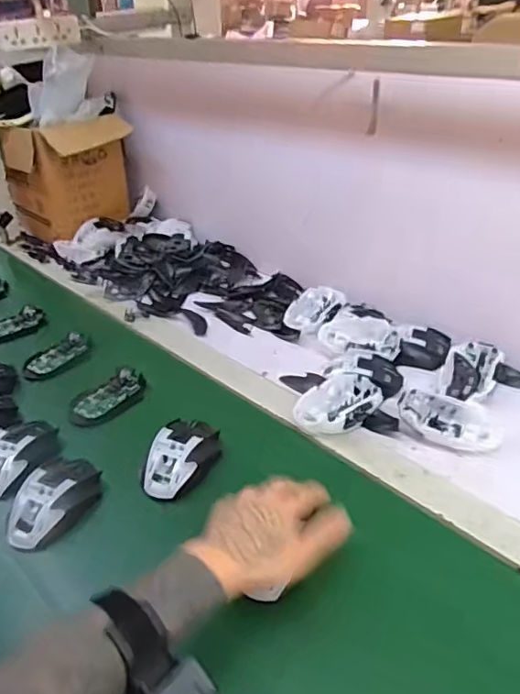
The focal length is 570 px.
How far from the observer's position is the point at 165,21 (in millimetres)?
1323

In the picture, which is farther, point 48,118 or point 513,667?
point 48,118

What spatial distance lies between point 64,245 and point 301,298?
0.552 metres

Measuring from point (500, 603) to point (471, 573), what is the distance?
0.129 feet

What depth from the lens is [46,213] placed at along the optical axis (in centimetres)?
121.1

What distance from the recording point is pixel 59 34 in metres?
1.136

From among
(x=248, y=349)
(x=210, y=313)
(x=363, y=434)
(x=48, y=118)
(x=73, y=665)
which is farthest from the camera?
(x=48, y=118)

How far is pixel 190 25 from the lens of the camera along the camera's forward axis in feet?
4.496

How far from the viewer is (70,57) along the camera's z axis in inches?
41.63

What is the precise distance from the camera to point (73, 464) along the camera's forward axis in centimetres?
66.2

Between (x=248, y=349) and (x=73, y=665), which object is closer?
(x=73, y=665)

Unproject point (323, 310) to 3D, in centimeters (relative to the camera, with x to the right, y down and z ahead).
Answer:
(10.3, -6.1, 93.4)

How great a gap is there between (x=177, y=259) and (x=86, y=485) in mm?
574

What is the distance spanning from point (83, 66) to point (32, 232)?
38.4cm

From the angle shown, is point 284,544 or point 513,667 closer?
point 284,544

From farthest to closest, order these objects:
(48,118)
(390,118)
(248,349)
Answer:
(48,118) > (248,349) > (390,118)

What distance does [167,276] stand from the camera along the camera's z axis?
1.068 meters

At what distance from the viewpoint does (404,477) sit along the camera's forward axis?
2.146 ft

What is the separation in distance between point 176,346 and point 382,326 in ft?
1.057

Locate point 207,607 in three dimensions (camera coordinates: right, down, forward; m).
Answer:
(-0.041, 0.198, 0.438)

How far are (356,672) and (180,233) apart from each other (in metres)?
0.836

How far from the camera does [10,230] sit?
1252 mm

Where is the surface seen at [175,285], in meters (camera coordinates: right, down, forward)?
(-0.159, -0.115, 1.045)
